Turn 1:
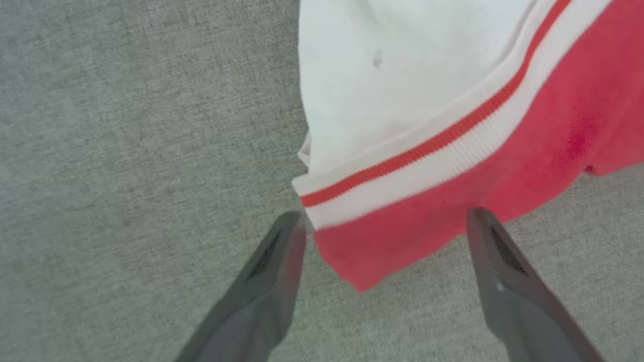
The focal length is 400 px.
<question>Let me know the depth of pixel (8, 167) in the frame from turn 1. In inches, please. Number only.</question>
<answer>6.3</answer>
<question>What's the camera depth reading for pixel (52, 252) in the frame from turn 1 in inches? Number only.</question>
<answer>6.3</answer>
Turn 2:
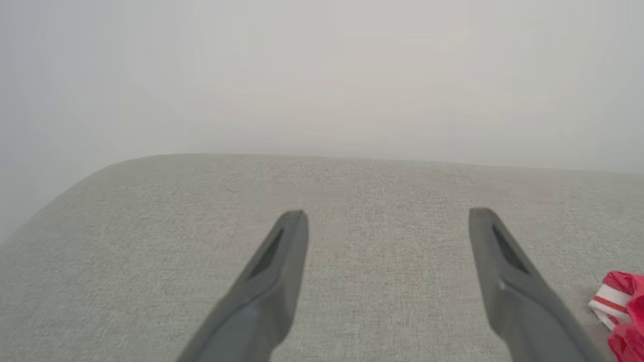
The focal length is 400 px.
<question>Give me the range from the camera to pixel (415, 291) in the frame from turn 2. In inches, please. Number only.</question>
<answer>11.0</answer>
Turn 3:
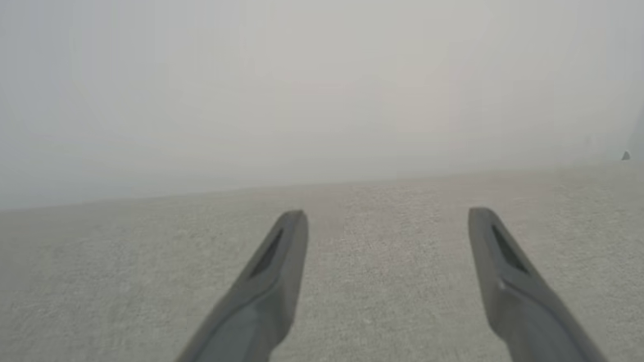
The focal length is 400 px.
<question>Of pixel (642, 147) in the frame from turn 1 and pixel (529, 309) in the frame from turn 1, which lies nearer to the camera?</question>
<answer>pixel (529, 309) in the frame from turn 1</answer>
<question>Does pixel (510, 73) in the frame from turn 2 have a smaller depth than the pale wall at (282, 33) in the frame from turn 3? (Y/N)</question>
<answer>N.</answer>
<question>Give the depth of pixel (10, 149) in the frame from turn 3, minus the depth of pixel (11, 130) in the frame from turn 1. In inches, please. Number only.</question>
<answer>12.8</answer>
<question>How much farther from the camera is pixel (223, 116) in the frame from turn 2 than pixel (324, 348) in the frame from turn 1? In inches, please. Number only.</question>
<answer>19.2</answer>
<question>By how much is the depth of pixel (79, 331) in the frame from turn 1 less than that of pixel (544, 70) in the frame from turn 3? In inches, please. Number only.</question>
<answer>14.7</answer>
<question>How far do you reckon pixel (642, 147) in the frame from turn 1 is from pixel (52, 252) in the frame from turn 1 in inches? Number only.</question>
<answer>8.5</answer>
